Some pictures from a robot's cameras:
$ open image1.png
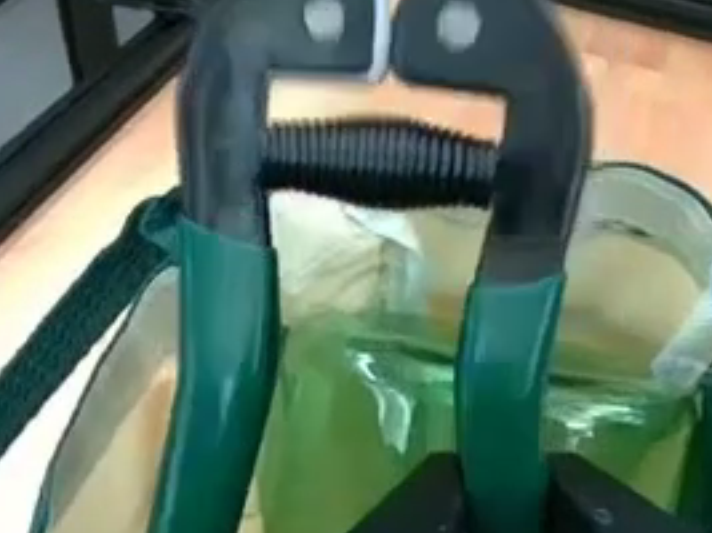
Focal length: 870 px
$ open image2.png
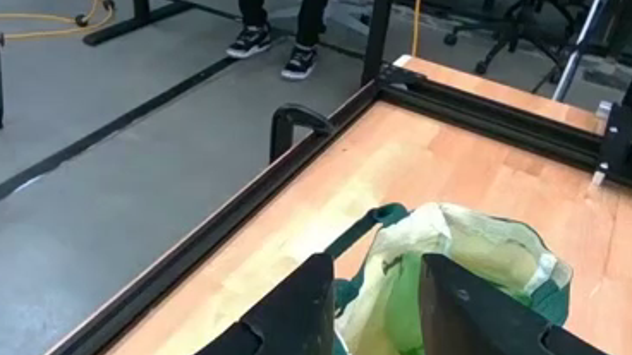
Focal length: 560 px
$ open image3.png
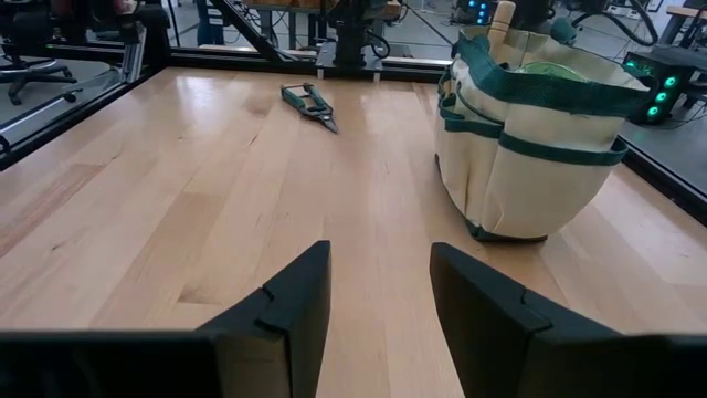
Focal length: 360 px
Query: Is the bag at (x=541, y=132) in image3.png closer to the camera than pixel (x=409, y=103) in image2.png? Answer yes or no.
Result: yes
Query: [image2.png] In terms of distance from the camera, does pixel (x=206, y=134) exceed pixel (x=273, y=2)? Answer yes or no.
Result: no
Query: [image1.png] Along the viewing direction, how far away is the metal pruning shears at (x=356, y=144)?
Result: about 10.9 centimetres
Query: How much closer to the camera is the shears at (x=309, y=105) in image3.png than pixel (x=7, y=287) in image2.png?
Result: 100.9 centimetres
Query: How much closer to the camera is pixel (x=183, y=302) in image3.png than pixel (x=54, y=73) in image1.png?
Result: 180.5 centimetres
